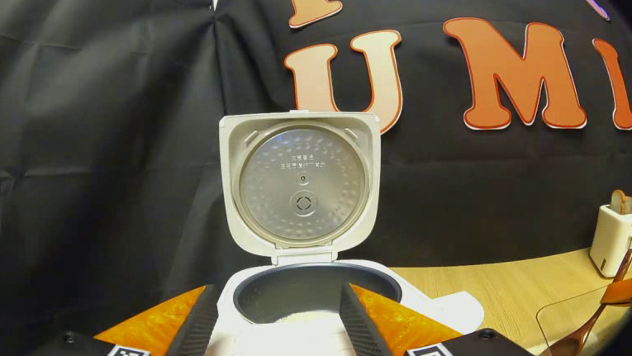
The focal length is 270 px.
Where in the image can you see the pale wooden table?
(515, 296)

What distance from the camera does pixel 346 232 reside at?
434 mm

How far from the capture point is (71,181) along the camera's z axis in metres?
0.414

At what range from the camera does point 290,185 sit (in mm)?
400

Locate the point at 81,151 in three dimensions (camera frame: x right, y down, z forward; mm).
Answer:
(-549, -71, 440)

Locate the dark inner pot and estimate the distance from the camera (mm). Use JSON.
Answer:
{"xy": [284, 291], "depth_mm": 366}

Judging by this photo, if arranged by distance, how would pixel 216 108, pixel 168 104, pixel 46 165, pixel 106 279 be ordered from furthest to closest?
pixel 216 108 → pixel 168 104 → pixel 106 279 → pixel 46 165

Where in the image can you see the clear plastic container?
(561, 325)

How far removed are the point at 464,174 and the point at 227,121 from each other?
1.752 ft

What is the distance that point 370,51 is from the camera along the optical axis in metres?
0.602

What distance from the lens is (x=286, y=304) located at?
14.38 inches

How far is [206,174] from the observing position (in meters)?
0.776

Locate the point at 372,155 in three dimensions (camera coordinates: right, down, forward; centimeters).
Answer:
(8.9, -3.9, 40.7)

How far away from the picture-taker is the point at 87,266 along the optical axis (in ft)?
1.381

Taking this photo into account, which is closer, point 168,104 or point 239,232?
point 239,232

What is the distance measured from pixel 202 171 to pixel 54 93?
525 mm

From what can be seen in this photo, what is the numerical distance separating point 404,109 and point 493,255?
50.4 centimetres

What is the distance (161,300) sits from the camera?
574 mm

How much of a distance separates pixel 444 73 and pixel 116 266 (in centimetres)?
96.7
